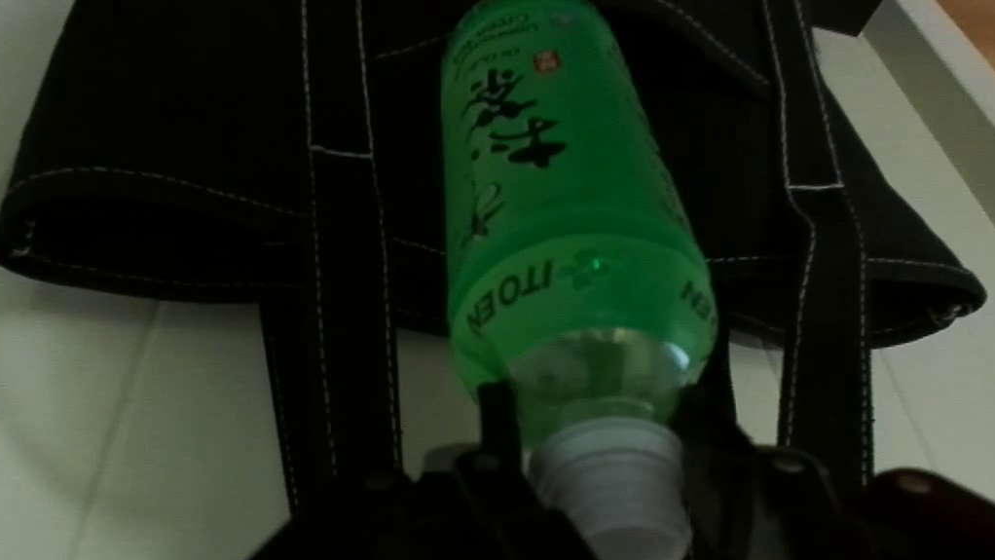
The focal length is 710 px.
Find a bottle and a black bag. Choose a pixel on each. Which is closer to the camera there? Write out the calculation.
Bottle: pixel (578, 279), depth ≈ 16.0 cm
Black bag: pixel (228, 178), depth ≈ 27.2 cm
Compare the depths: 16.0 < 27.2
Answer: bottle
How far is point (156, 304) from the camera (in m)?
0.34
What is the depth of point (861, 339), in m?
0.28
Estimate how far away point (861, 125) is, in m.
0.63
